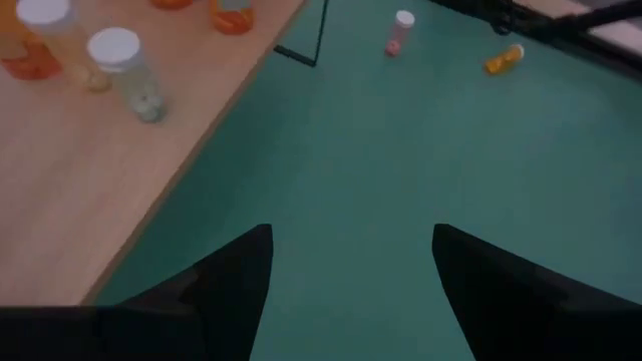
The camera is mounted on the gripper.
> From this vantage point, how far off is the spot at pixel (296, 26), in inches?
19.0 in
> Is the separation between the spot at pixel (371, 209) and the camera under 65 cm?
Yes
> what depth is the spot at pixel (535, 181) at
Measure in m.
0.452 m
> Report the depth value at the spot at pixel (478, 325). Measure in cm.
8.0 cm
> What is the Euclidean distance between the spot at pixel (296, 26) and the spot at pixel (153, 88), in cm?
32.8 cm
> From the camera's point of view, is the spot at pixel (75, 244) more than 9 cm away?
Yes
